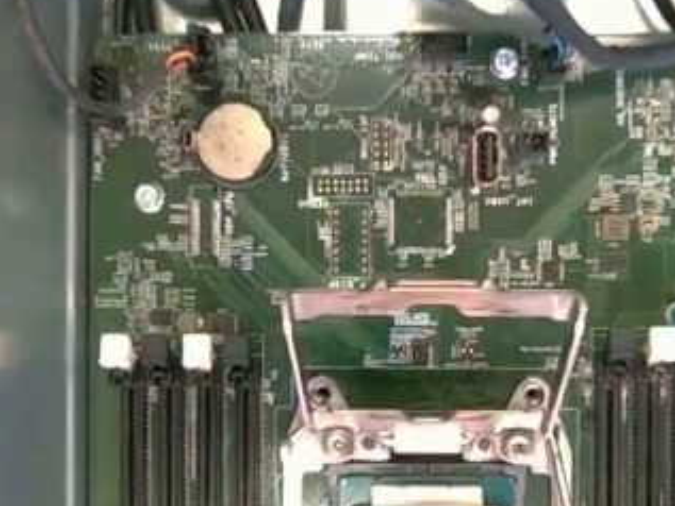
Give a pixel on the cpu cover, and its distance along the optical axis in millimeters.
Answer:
(435, 307), 215 millimeters

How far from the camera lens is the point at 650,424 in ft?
0.698

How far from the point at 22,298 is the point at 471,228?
0.111 metres

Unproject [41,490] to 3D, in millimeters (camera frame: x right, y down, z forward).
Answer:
(-71, 57, 205)

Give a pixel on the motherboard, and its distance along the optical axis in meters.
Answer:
(409,171), 0.224 meters

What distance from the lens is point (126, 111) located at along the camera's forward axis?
215 mm

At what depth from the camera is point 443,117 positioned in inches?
8.81

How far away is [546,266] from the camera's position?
22.0 cm

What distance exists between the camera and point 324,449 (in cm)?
21.7

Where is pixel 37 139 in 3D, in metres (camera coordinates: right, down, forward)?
(-0.071, -0.027, 0.205)

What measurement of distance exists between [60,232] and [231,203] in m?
0.044

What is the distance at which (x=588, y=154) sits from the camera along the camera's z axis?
0.722 ft

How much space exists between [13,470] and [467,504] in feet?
0.357

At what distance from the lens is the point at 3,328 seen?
0.187 meters

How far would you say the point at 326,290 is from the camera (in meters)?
0.218
